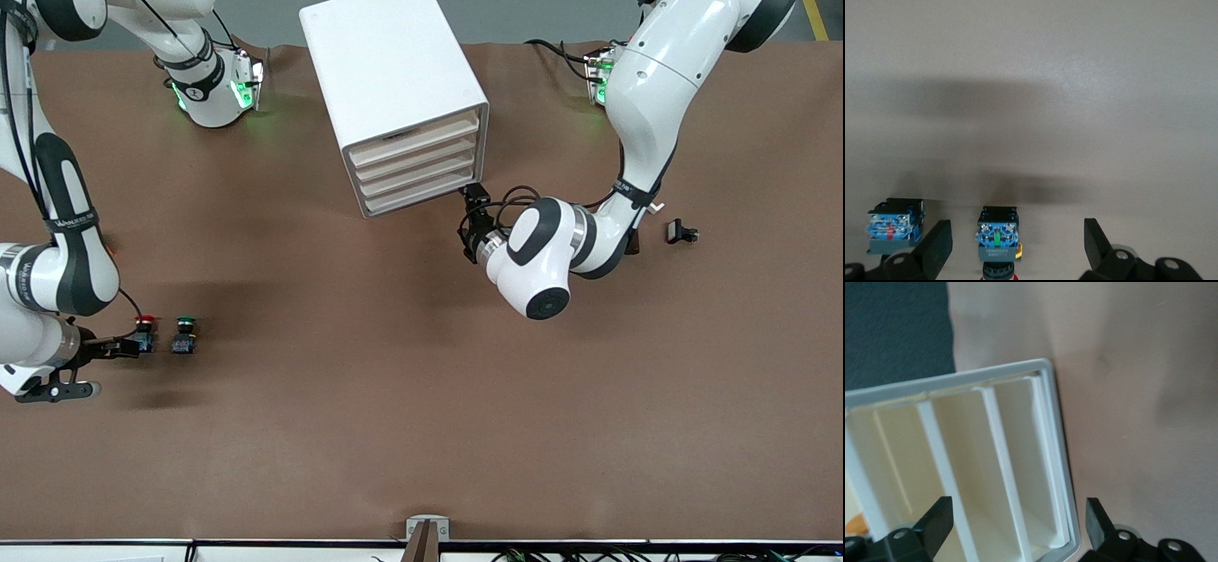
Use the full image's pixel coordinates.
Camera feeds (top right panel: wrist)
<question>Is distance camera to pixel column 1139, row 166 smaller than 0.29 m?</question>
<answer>Yes.</answer>
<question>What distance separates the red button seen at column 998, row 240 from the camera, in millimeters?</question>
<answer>192 mm.</answer>
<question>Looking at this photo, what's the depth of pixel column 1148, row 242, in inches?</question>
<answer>9.2 in.</answer>
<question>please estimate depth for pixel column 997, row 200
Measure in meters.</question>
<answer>0.217 m.</answer>
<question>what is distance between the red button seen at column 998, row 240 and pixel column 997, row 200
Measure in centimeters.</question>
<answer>3.8 cm.</answer>
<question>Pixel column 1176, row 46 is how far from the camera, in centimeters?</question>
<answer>19.2 cm.</answer>
